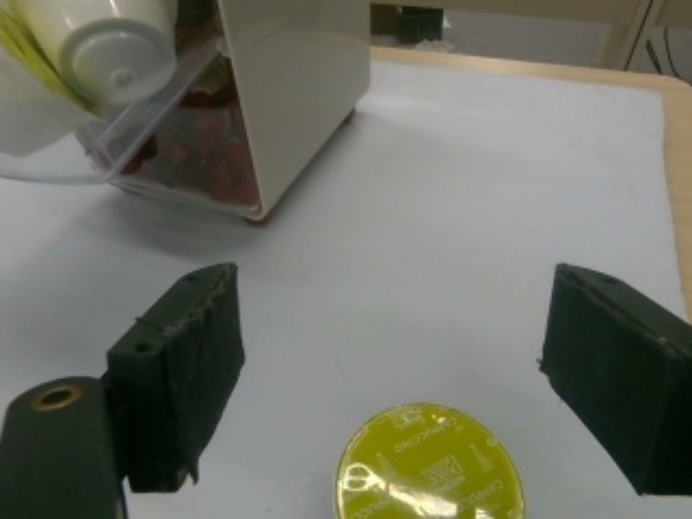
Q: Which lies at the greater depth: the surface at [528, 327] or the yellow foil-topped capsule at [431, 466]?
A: the surface at [528, 327]
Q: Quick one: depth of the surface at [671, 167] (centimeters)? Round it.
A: roughly 32 cm
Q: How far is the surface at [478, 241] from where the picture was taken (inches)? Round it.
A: roughly 10 in
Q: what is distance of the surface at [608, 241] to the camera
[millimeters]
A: roughly 251 mm
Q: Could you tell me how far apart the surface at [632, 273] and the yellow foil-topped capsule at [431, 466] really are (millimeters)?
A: roughly 165 mm
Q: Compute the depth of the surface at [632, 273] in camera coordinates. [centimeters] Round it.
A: roughly 24 cm
